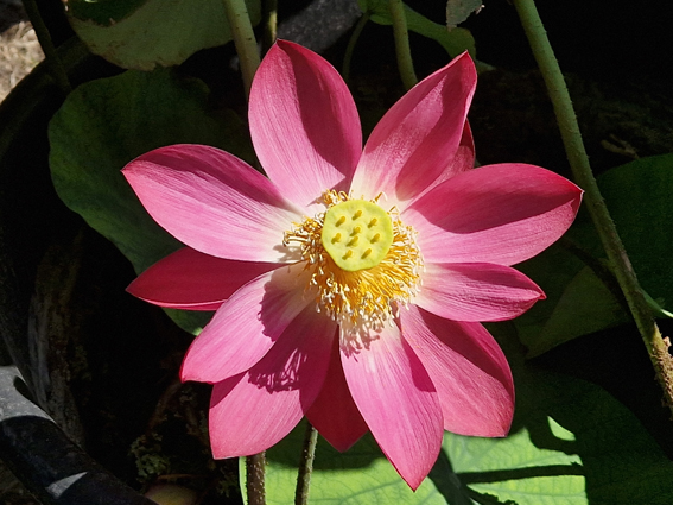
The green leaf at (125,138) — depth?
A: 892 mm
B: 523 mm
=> B
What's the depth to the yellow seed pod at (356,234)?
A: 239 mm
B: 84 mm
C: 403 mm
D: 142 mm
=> C
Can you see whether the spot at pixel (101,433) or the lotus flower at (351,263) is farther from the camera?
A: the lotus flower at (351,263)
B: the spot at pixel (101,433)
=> B
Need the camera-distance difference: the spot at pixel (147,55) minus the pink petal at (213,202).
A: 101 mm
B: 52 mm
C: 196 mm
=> A
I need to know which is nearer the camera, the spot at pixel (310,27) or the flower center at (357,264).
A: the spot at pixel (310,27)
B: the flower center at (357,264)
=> B
